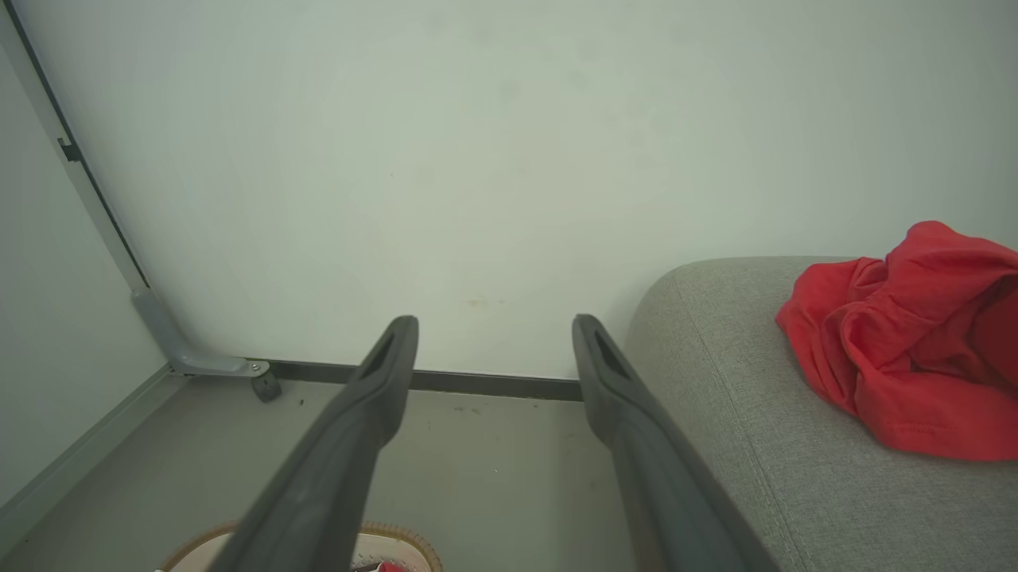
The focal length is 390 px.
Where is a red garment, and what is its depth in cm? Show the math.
Position in the image: (899, 326)
Endpoints: (897, 247), (897, 448)
Size in pixels = 448 - 247 = 201 px
Actual size ~ 12.5 cm
Distance from the camera = focal length * actual size / size in pixels = 390 * 12.5 / 201 = 24.3 cm
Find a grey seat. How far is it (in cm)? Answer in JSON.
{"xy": [853, 505], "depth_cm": 22.2}
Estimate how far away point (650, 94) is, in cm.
46.8
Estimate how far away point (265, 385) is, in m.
0.763
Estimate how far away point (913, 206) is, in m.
0.487
